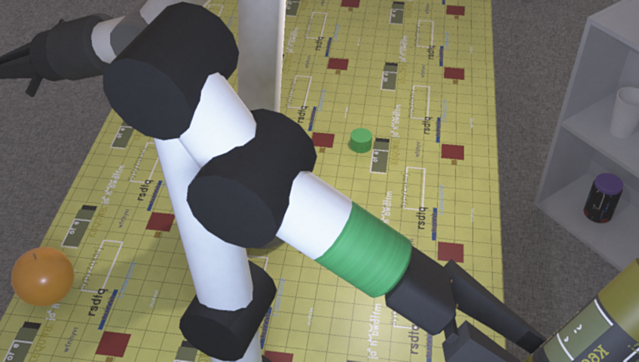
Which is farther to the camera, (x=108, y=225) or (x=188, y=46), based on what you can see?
(x=108, y=225)

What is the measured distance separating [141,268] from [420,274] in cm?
53.7

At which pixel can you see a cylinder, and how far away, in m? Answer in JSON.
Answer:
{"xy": [361, 140], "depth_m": 1.150}

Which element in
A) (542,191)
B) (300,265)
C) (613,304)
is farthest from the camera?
(542,191)

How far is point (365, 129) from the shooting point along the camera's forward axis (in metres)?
1.168

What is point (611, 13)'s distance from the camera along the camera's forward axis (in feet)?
5.696

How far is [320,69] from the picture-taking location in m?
1.317

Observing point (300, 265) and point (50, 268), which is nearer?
point (50, 268)

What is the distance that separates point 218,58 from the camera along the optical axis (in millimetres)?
539

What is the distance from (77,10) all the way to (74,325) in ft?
7.246

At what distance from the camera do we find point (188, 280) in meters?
0.989

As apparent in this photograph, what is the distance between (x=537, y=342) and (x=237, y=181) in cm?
31.1

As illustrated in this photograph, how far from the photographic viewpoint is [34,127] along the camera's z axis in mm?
2402

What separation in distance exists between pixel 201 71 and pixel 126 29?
13.66 inches

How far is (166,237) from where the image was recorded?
104.2 cm

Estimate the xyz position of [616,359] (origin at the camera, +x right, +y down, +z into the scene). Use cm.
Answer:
(22.5, 13.5, 57.4)

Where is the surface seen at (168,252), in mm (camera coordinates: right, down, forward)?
(-205, 96, 1023)

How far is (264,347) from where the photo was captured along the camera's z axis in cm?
91.6
